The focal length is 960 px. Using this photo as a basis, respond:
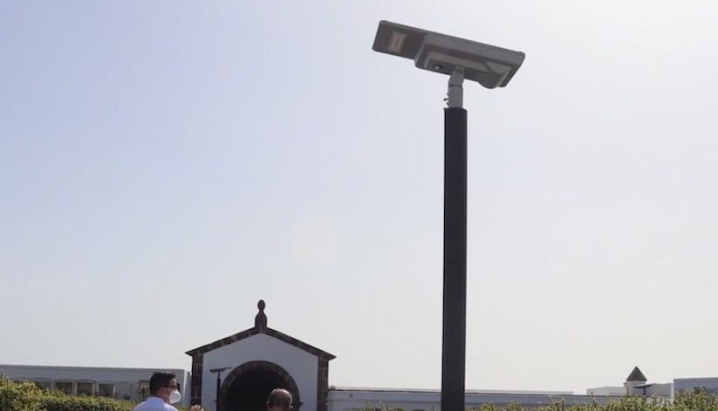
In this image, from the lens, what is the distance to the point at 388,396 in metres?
32.0

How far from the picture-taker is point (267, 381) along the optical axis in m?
34.4

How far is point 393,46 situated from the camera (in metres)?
6.02

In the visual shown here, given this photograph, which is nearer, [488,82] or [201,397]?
[488,82]

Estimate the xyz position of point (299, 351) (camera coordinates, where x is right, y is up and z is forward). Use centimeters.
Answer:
(-202, -497, 3265)

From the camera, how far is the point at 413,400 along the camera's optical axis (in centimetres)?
3201

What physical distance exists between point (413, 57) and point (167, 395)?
3.53m

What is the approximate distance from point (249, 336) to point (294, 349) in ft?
5.28

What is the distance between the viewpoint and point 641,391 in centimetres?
3483

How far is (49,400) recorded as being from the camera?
445 inches

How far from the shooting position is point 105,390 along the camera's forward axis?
30.8 m

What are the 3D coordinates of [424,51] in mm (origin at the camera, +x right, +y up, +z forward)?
(400, 944, 5889)

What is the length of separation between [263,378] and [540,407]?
2566 cm

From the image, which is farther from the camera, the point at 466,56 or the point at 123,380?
the point at 123,380

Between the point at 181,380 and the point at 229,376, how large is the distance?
85.7 inches

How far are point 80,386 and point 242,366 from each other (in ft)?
17.2

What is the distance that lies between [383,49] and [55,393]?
8752 millimetres

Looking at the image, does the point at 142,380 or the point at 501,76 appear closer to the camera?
the point at 501,76

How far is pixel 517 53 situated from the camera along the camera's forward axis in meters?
6.06

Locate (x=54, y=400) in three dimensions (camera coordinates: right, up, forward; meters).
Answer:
(-3.65, -2.33, 11.43)

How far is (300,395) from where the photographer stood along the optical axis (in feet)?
106
